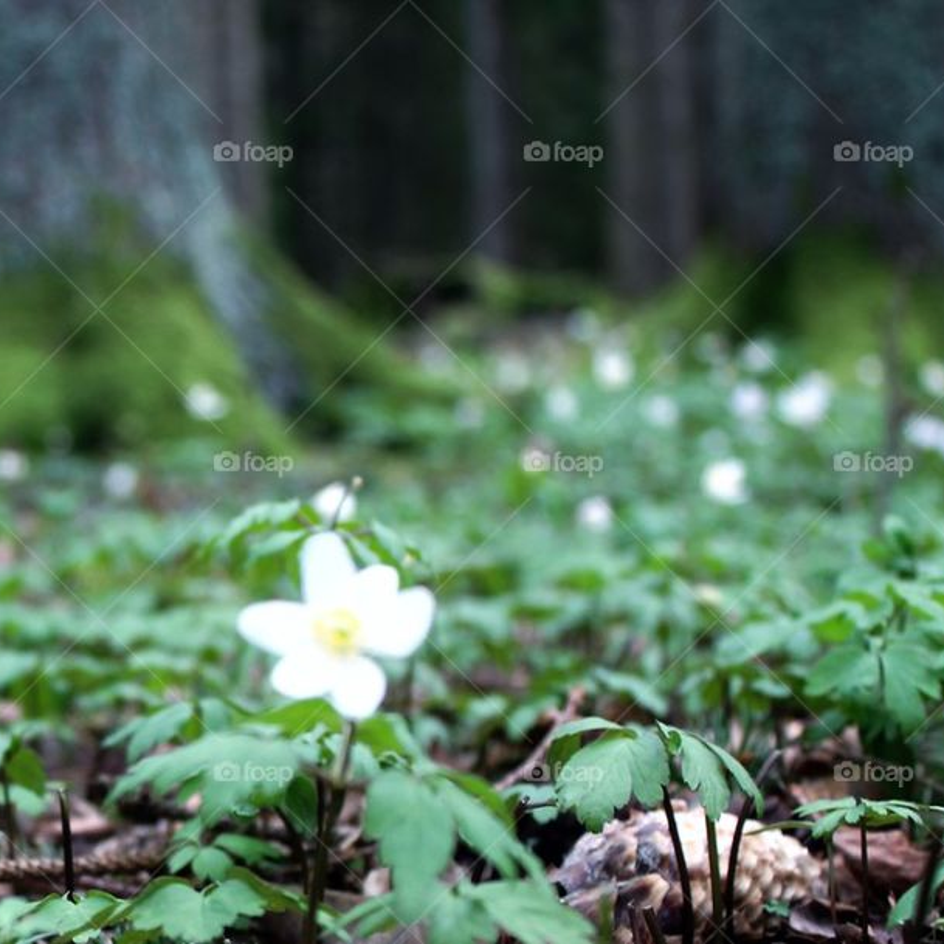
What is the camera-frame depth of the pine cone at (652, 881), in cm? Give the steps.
Edge pixels: (551, 880), (817, 859)
True size across the line of sight ≈ 5.7 cm
Size in pixels = √((817 − 551)² + (880 − 859)²) = 267 px
Focal length ≈ 3500 px
Distance from the camera = focal length × true size / size in pixels = 3500 × 5.7 / 267 = 74.7 cm
